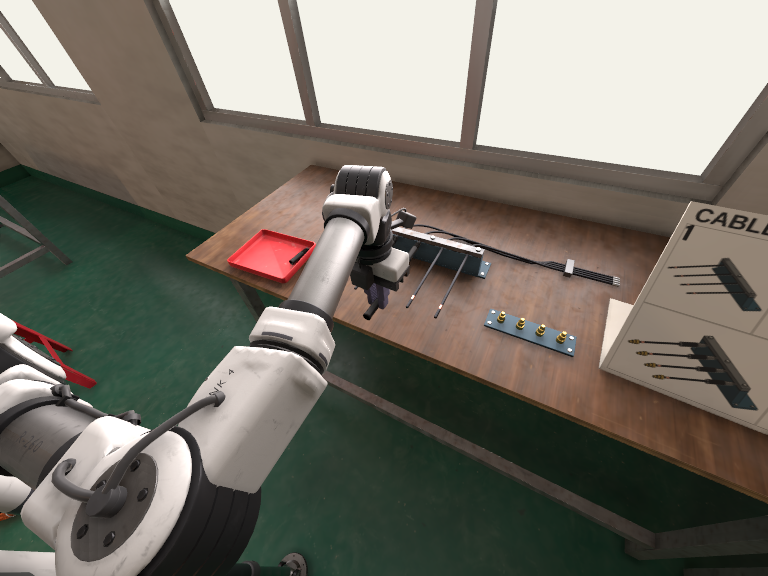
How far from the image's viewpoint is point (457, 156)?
0.95m

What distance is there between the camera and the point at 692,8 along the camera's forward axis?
0.59 m

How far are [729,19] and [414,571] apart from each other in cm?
153.4

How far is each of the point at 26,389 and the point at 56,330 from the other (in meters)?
2.07

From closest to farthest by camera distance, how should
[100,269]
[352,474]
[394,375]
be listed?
[352,474]
[394,375]
[100,269]

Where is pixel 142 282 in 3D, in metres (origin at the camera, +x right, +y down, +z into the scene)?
(-1.522, -0.035, 1.944)

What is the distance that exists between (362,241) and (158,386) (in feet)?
5.20

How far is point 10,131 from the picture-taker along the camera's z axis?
8.513 ft

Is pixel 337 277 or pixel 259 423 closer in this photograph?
pixel 259 423

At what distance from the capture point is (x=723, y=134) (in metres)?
0.68

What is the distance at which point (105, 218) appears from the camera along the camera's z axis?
2497 millimetres

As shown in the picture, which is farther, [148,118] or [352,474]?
[148,118]

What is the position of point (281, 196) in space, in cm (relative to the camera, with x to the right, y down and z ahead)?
(-35.3, -31.5, 106.1)

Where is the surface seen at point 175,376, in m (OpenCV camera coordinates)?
(-0.997, 0.423, 1.474)

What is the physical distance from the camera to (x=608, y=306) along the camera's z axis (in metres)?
0.66

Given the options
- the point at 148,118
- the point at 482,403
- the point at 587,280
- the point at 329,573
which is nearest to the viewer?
the point at 587,280

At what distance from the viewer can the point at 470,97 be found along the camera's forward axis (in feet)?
2.72

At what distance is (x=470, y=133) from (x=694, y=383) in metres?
0.76

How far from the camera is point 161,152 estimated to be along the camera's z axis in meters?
1.69

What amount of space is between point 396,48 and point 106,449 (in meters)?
1.05

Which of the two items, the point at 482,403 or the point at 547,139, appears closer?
the point at 547,139

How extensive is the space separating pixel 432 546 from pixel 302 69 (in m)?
1.60

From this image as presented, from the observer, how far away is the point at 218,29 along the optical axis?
109.6cm
